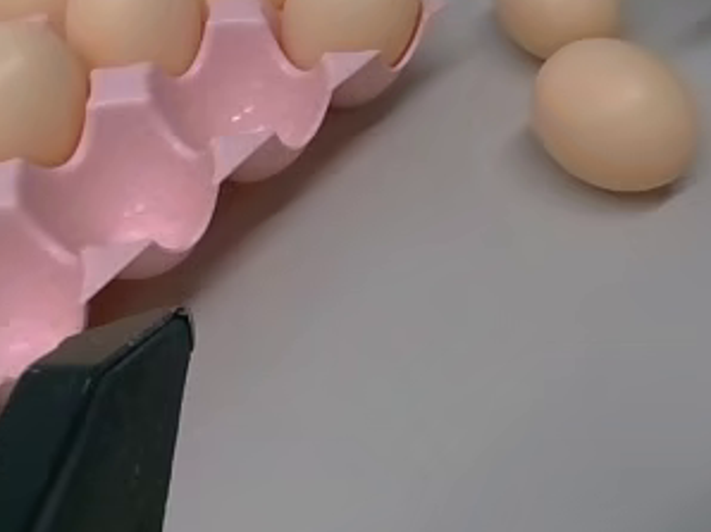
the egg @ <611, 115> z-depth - 24 cm
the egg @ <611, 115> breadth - 4 cm
